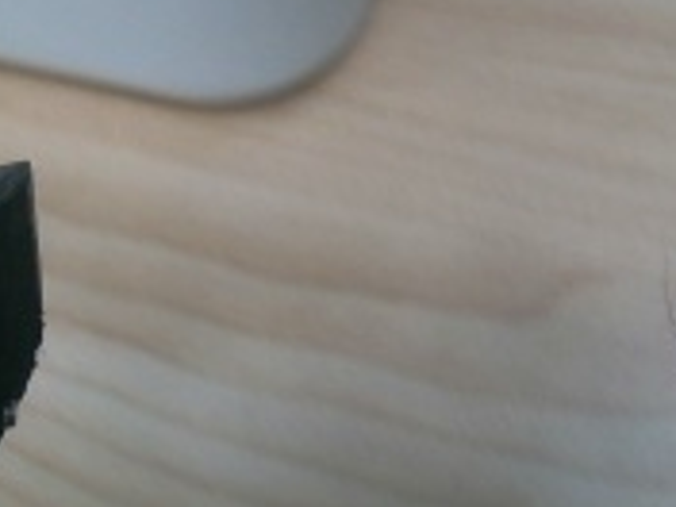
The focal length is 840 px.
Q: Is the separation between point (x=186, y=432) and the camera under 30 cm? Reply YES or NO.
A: YES
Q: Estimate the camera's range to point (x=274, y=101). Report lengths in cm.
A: roughly 17.5 cm
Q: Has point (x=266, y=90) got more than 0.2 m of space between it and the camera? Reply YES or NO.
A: NO
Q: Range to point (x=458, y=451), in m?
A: roughly 0.139 m
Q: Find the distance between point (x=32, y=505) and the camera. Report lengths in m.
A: roughly 0.135 m
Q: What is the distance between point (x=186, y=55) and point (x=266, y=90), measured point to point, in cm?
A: roughly 1.9 cm
